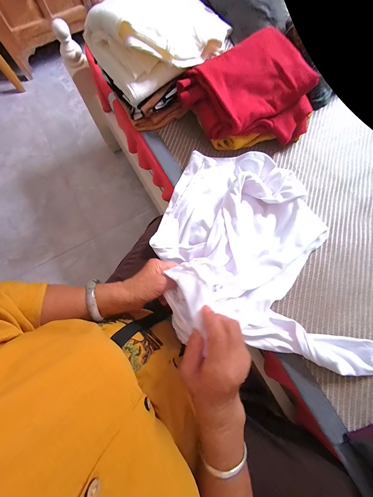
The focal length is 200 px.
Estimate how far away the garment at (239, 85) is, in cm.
44.5
